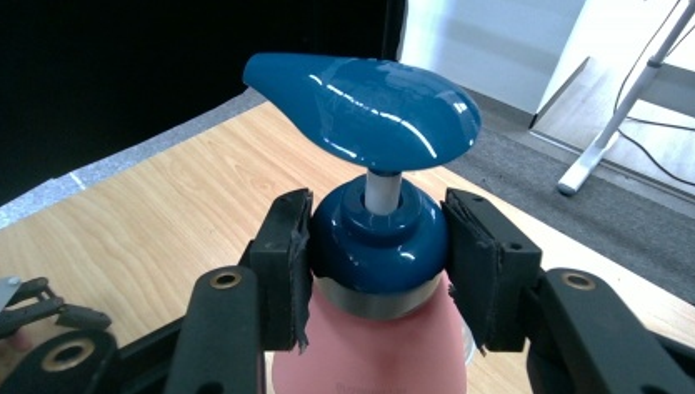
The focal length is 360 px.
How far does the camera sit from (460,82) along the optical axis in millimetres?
1734

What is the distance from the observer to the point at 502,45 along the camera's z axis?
150.5 cm

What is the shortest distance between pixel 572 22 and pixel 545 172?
1.795 feet

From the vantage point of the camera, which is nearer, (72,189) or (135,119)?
(135,119)

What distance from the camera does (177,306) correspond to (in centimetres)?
36.3

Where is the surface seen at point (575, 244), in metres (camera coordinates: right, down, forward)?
(0.268, 0.056, 0.423)

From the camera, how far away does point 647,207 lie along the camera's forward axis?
51.08 inches

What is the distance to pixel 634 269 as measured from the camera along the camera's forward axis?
1126 mm

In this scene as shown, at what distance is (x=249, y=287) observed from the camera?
64 mm

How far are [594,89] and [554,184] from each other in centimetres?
82.5

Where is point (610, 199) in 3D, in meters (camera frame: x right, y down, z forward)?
(0.966, 0.009, 1.323)

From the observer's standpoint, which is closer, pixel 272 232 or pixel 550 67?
pixel 272 232

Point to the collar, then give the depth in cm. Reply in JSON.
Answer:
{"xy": [377, 239], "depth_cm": 7.5}

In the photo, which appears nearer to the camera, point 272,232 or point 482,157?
point 272,232

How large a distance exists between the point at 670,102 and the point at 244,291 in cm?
169.4

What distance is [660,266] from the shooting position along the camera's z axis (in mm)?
1137

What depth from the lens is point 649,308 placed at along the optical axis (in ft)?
1.210

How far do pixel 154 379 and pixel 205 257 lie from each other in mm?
366
